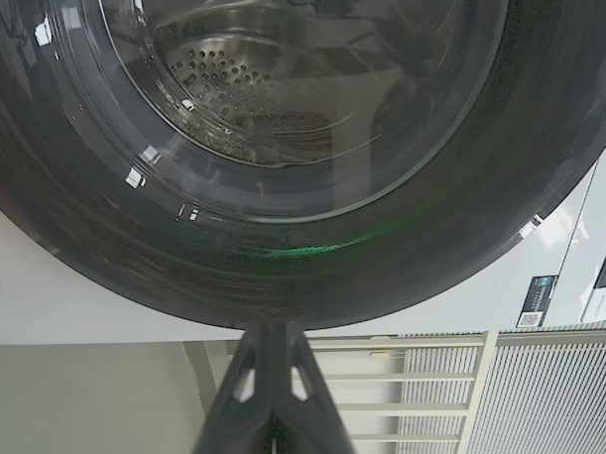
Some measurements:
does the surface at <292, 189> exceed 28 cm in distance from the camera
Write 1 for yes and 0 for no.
1
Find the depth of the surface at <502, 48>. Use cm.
Roughly 36.1 cm
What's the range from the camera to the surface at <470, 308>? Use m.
Roughly 0.476 m
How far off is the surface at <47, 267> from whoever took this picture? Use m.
Roughly 0.429 m
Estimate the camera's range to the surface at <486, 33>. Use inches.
Roughly 14.3 in
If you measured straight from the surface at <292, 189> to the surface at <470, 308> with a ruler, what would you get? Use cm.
Roughly 21.1 cm
